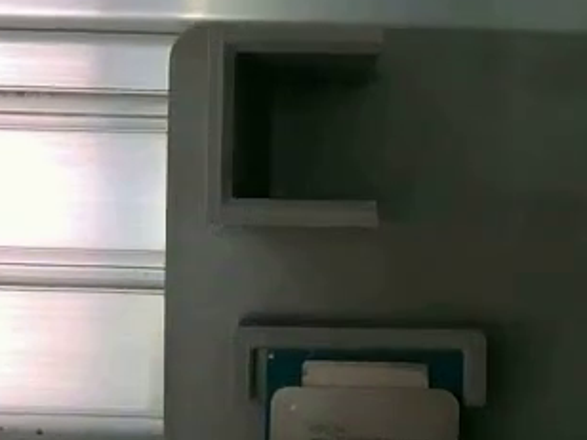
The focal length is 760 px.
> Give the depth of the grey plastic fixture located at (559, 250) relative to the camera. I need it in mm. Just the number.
180
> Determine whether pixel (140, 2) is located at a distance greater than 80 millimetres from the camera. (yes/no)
Yes.
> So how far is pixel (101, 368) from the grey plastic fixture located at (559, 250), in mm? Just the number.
117
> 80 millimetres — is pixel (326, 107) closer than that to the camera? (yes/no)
No.
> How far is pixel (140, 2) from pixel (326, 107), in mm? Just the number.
53
